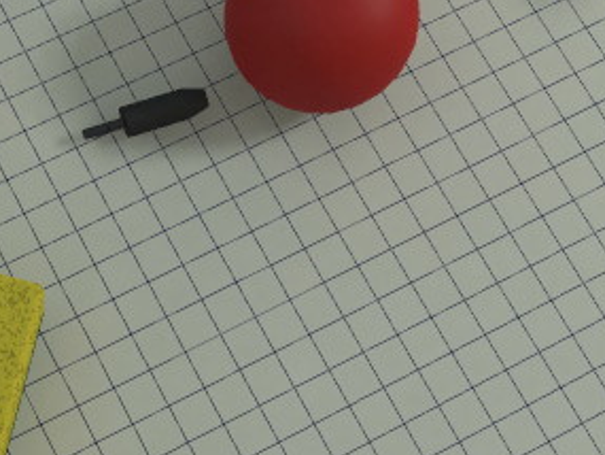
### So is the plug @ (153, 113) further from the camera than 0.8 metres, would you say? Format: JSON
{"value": false}

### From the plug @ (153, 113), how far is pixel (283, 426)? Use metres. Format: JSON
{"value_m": 0.106}

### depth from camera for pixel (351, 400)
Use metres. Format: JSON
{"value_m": 0.425}

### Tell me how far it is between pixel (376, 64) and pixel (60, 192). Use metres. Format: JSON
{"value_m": 0.106}

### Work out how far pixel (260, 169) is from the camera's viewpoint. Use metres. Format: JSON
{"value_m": 0.441}

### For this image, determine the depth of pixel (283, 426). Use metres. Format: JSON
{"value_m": 0.418}

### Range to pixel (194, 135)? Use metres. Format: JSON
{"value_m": 0.440}

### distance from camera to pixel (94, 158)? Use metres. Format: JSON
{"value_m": 0.431}

